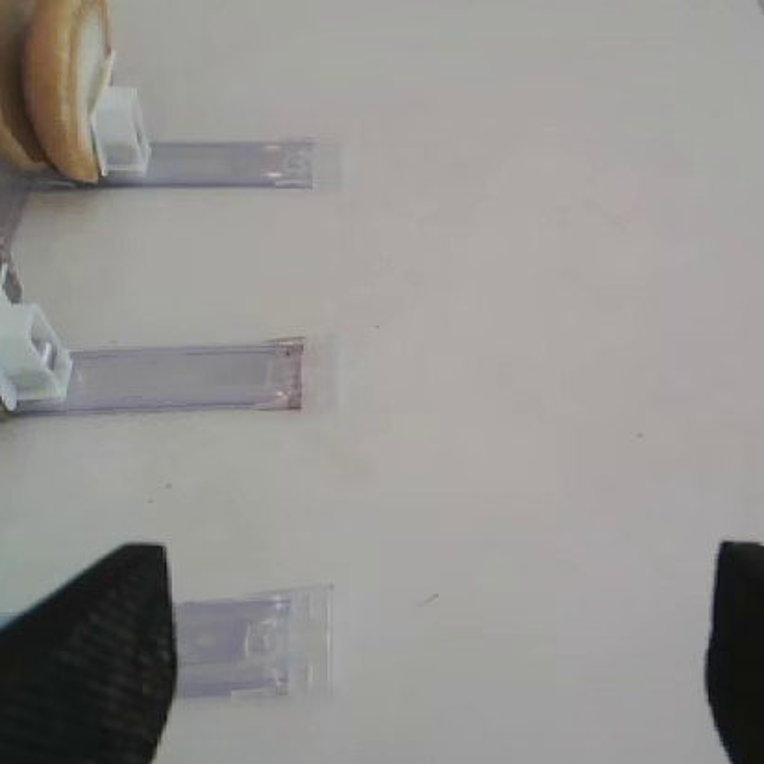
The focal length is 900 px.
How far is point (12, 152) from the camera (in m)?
0.366
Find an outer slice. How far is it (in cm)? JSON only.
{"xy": [71, 28], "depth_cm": 34.5}
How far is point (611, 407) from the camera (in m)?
0.352
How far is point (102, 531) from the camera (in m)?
0.308
